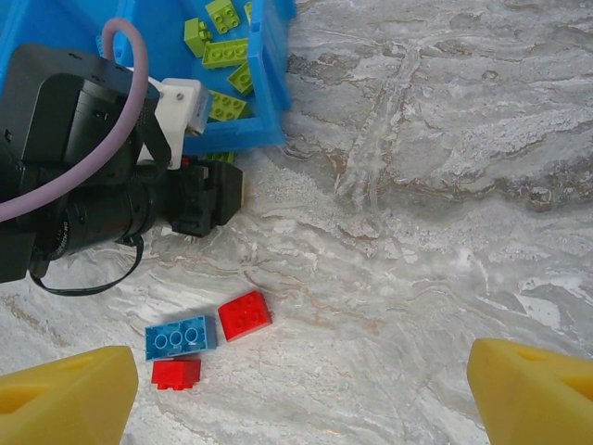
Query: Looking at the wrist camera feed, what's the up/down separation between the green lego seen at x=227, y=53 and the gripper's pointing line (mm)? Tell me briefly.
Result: Around 72 mm up, I think.
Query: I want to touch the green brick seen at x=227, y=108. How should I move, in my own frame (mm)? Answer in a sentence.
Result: That's 79 mm left, 14 mm up and 355 mm forward.
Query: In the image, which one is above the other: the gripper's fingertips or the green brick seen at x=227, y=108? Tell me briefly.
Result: In the image, the green brick seen at x=227, y=108 is above the gripper's fingertips.
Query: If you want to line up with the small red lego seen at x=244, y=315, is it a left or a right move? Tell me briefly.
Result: Left!
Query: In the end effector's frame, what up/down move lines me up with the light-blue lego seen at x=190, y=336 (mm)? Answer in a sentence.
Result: The TCP, moving up or down in the tool frame to center on the light-blue lego seen at x=190, y=336, needs to go 169 mm down.
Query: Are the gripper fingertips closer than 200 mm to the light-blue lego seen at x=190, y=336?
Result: no
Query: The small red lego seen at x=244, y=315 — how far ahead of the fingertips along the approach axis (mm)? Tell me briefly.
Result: Approx. 195 mm.
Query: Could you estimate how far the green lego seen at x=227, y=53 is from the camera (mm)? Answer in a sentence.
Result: That's 450 mm.
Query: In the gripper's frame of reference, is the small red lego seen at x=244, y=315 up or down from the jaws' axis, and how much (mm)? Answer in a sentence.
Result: The gripper's vertical error to the small red lego seen at x=244, y=315, expressed in its own frame, is 147 mm down.
